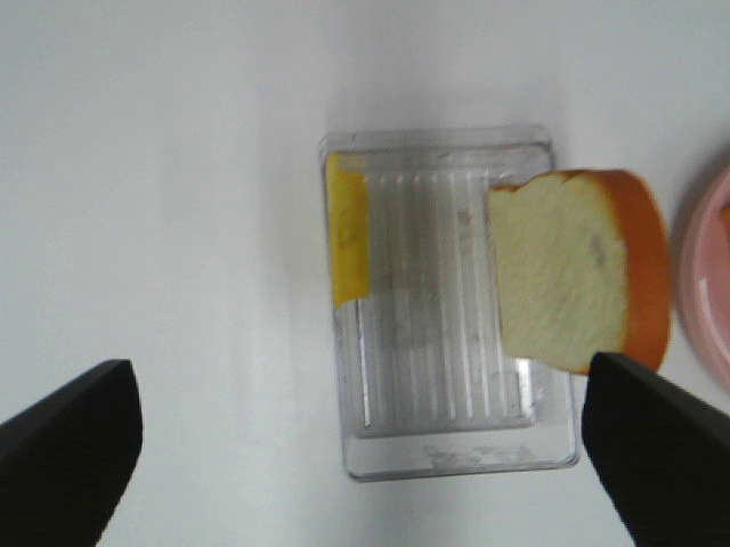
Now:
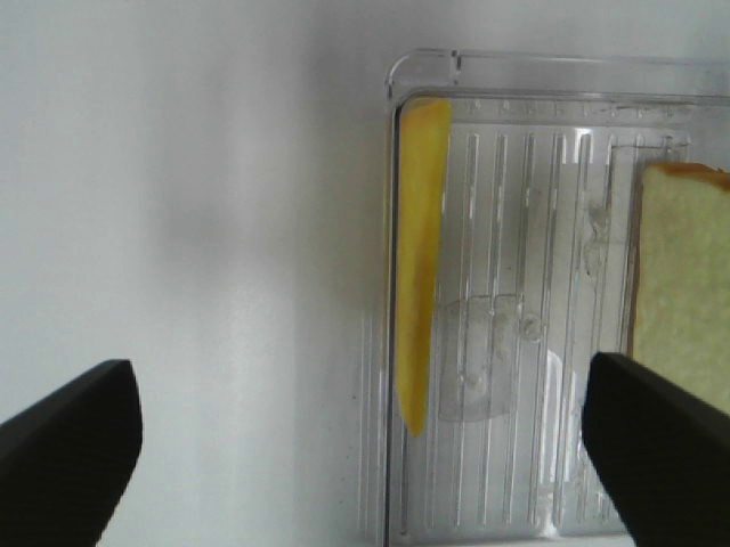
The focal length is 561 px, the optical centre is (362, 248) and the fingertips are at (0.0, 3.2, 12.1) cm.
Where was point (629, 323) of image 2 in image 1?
[495, 282]
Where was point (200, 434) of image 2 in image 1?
[232, 364]
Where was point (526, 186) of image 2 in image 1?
[418, 205]
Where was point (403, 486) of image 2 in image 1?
[363, 395]
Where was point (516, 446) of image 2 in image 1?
[433, 366]
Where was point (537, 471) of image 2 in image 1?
[448, 382]
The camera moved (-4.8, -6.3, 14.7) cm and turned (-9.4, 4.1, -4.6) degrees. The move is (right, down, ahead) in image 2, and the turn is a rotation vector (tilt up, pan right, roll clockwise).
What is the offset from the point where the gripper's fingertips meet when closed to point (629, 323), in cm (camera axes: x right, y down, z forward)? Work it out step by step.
Same point in image 1: (495, 282)
Lens distortion: small
With the camera's turn undone = (495, 282) rotated by (9.4, -4.1, 4.6) degrees = (454, 199)
Parallax in x = 454 - 629 = -175 px
Pixels from centre = 454 - 362 = 92 px
Depth = (focal length * move right - pixels from centre * move ahead) / parallax = (561 * (-4.8) - 92 * 14.7) / (-175) = (-2692.8 - 1352.4) / (-175) = -4045.2 / (-175) = 23.1 cm
Right of the camera: about 10.8 cm
Down from the camera: about 3.0 cm
From the fingertips = (right, down, depth) - fingertips = (10.8, 3.0, 23.1) - (0.0, 3.2, 12.1) = (10.8, -0.2, 11.0) cm
Is that point where the fingertips would close? no
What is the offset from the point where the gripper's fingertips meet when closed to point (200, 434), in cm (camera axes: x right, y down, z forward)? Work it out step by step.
Same point in image 1: (232, 364)
Lens distortion: small
With the camera's turn undone = (232, 364) rotated by (9.4, -4.1, 4.6) degrees = (186, 259)
Parallax in y = 259 - 434 = -175 px
Pixels from centre = 259 - 248 = 11 px
Depth = (focal length * move down - pixels from centre * move ahead) / parallax = (561 * (-6.3) - 11 * 14.7) / (-175) = (-3534.3 - 161.7) / (-175) = -3696 / (-175) = 21.1 cm
Right of the camera = (x - centre x) * depth / focal length = (200 - 362) * 21.1 / 561 = -6.1 cm
Down from the camera = (y - centre y) * depth / focal length = (434 - 248) * 21.1 / 561 = 7.0 cm
From the fingertips = (right, down, depth) - fingertips = (-6.1, 7.0, 21.1) - (0.0, 3.2, 12.1) = (-6.1, 3.8, 9.0) cm
Is that point where the fingertips would close? no
